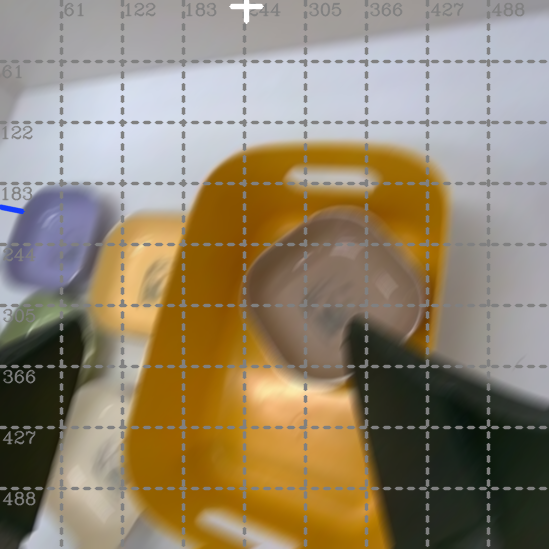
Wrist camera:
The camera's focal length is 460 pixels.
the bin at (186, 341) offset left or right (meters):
0.036 left
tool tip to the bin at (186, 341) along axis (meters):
0.134
